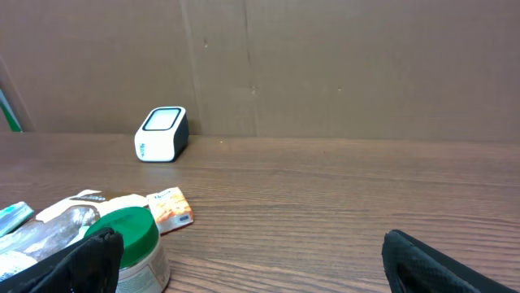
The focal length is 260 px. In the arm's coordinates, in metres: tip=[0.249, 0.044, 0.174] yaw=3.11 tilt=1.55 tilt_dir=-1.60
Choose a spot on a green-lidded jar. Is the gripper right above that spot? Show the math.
Green-lidded jar: pixel (145, 268)
Where the gripper would land: below the image
Error right in the image ≈ -0.121 m
Error up in the image ≈ 0.107 m
Image right, in the arm's axes = (cos(yaw), sin(yaw)) = (cos(3.11), sin(3.11)) = (-1.000, 0.032)
Image up, in the arm's axes = (-sin(yaw), cos(yaw)) = (-0.032, -1.000)
Move = error right × image right + error up × image up = -0.121 × (-1.000, 0.032) + 0.107 × (-0.032, -1.000) = (0.118, -0.111) m
Target = tip + move = (0.249, 0.044) + (0.118, -0.111) = (0.367, -0.067) m
Distance to move = √(0.118² + (-0.111)²) = 0.162 m
Lined up (within 0.02 m)? 0.162 ≥ 0.02, so no
